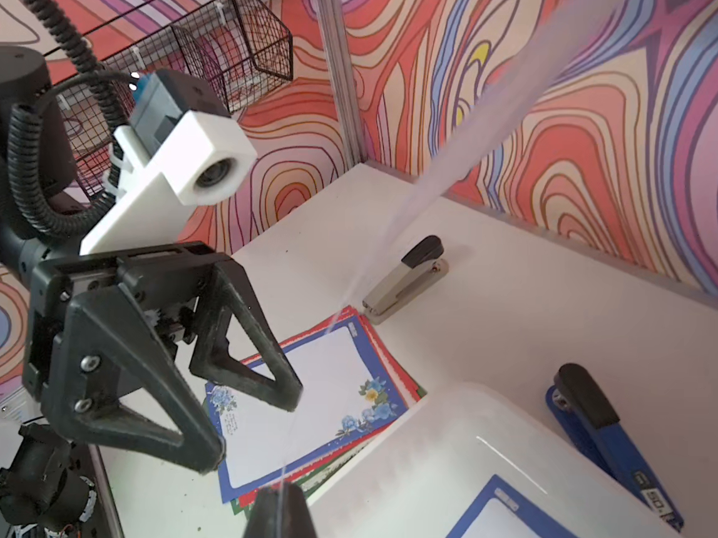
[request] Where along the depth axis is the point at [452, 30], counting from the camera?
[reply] 68.7 cm.
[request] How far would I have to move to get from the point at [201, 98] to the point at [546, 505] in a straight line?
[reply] 47.1 cm.
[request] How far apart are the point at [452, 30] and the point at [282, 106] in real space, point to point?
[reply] 33.4 cm.
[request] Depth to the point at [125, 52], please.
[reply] 58.5 cm.
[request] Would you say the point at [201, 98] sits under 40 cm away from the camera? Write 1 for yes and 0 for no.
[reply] 1
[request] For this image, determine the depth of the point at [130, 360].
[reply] 16.0 cm.
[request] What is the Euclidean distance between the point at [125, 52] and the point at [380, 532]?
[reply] 68.9 cm.
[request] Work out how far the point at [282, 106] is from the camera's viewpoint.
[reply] 83.3 cm.
